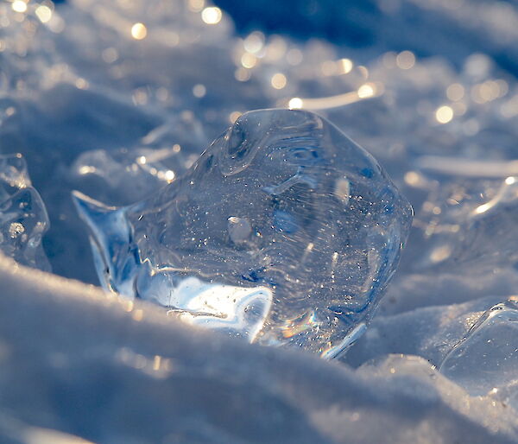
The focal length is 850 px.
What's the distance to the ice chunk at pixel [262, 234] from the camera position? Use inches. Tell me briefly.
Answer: 10.1 inches from the camera.
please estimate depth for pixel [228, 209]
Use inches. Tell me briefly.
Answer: Depth: 10.2 inches.
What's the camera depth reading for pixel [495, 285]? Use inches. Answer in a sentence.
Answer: That's 11.9 inches.
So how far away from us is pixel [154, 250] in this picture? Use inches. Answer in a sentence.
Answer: Pixel [154, 250] sits about 10.4 inches away.
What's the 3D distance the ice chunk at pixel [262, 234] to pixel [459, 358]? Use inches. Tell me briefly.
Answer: Best guess: 2.7 inches.
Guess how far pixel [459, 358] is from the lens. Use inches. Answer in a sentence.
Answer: Pixel [459, 358] sits about 9.7 inches away.
